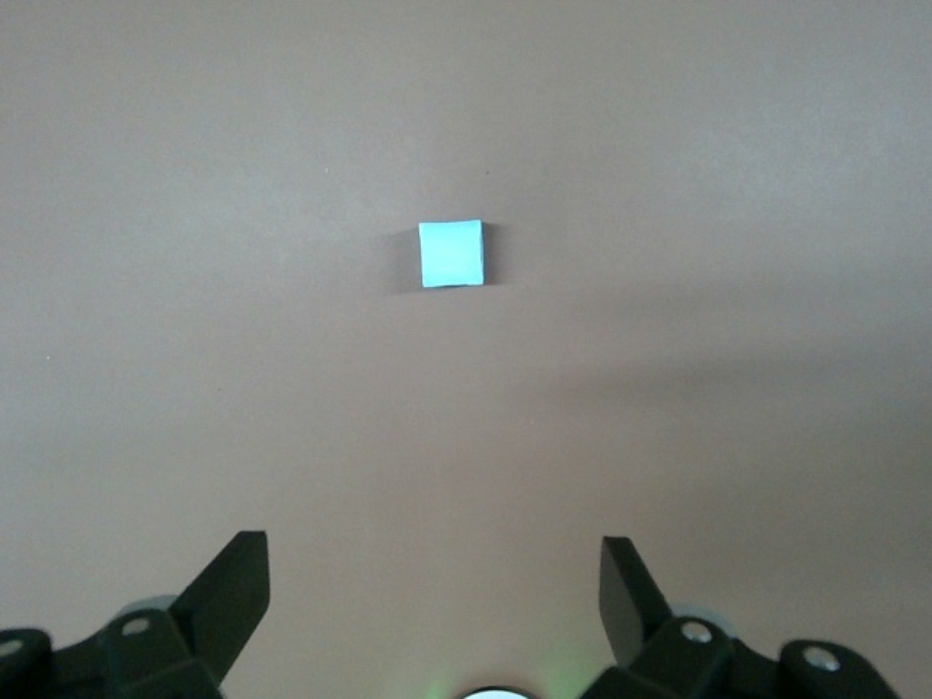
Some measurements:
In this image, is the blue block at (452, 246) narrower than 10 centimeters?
Yes.
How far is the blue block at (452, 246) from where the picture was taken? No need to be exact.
About 54 centimeters.
